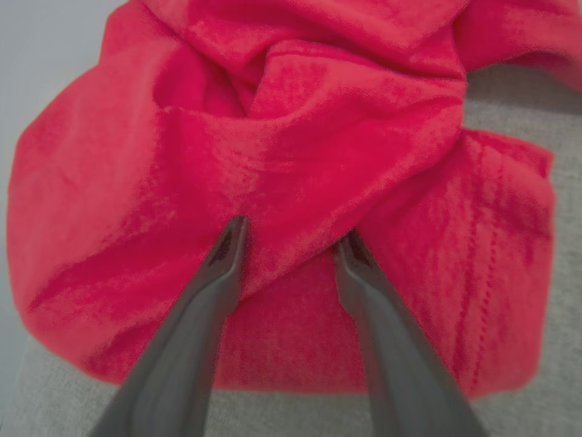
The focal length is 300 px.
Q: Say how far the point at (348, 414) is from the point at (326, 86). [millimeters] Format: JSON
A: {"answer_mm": 97}
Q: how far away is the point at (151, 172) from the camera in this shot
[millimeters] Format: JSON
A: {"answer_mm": 83}
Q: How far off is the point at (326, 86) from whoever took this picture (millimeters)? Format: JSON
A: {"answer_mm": 80}
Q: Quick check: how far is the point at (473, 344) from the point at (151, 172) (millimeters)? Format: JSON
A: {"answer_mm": 96}
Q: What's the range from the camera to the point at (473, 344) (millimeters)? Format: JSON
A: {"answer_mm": 75}
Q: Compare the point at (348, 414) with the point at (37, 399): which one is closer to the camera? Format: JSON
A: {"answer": "point at (348, 414)"}
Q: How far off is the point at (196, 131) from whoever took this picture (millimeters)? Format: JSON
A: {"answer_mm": 87}
